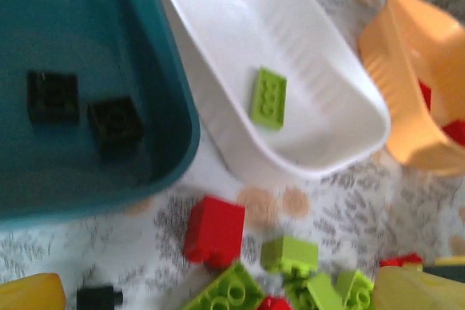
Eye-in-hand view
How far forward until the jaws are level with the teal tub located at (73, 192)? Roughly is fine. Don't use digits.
One hundred sixteen millimetres.
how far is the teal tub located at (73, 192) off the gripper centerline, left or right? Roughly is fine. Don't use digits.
Left: ninety-eight millimetres.
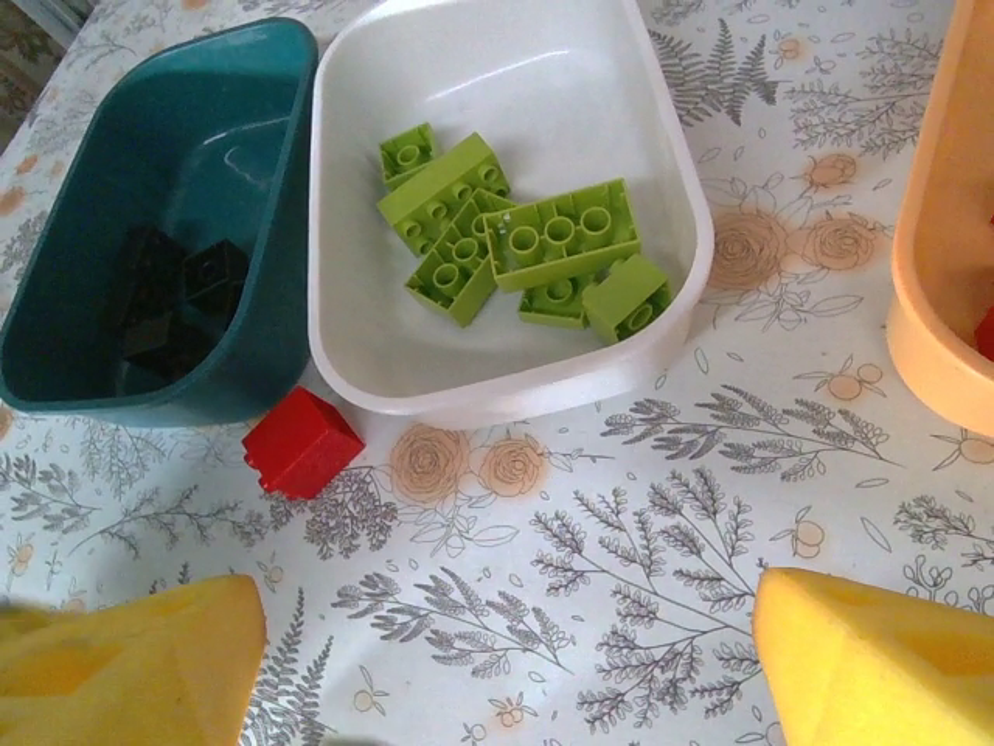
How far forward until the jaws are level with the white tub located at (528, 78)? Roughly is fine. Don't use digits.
Three hundred twenty-four millimetres.
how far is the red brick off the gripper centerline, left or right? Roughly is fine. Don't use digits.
Left: ninety millimetres.
